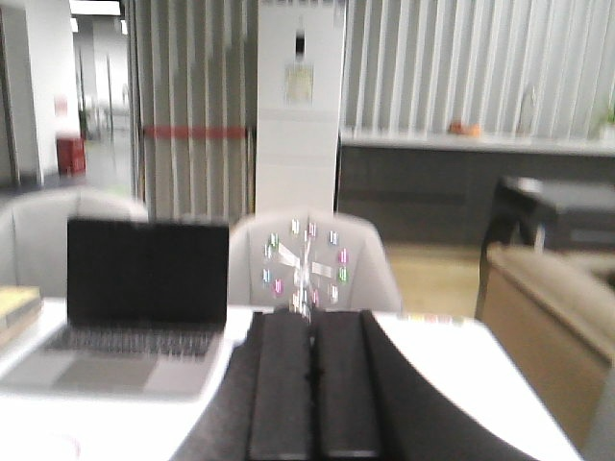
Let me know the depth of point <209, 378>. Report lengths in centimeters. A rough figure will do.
approximately 75 cm
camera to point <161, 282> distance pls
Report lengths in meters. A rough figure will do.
approximately 0.89 m
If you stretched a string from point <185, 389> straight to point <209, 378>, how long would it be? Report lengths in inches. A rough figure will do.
approximately 2 in
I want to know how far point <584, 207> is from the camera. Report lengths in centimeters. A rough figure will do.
approximately 177 cm
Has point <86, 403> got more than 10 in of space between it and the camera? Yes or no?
yes
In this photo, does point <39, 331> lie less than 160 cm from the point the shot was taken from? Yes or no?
yes
